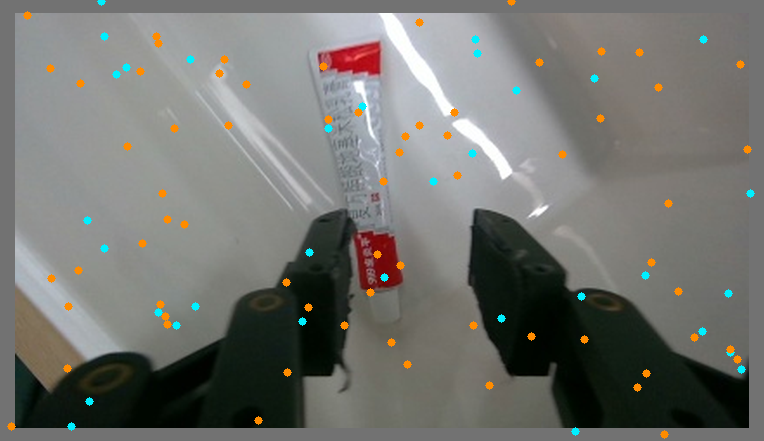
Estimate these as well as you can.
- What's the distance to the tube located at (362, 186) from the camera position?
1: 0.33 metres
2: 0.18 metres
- 2
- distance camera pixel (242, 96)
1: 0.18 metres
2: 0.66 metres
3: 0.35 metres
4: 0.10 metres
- 1
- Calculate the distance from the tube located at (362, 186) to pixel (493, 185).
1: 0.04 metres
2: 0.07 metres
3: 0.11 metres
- 2
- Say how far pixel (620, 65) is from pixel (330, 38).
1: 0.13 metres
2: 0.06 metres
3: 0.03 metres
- 1
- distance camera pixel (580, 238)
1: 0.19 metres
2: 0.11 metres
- 1
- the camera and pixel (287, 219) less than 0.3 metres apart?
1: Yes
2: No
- 1
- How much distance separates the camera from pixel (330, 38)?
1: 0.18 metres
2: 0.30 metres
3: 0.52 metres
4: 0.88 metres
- 1
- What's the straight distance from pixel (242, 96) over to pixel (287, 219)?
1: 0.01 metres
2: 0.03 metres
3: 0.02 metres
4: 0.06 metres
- 4
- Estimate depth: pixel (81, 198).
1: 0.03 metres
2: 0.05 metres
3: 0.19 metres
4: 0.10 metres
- 3
